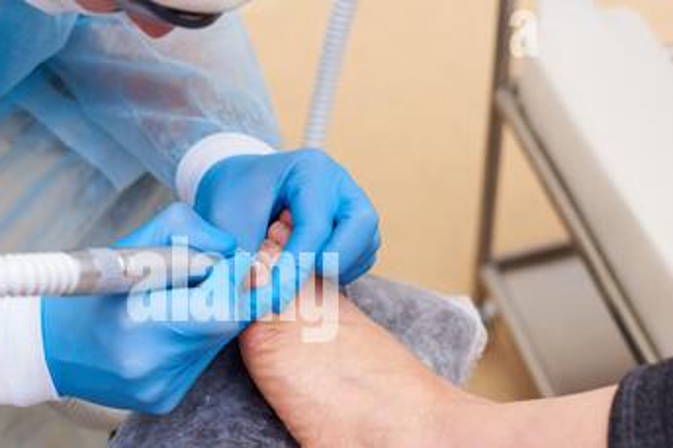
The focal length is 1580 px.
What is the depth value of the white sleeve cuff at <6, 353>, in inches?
Approx. 41.3 in
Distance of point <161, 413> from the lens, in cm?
Approx. 106.3 cm
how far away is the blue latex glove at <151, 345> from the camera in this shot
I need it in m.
Approx. 1.012 m
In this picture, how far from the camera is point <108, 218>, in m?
Approx. 1.265 m
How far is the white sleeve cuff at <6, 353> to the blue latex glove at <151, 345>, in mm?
Approx. 105 mm
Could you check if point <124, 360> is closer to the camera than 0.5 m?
No
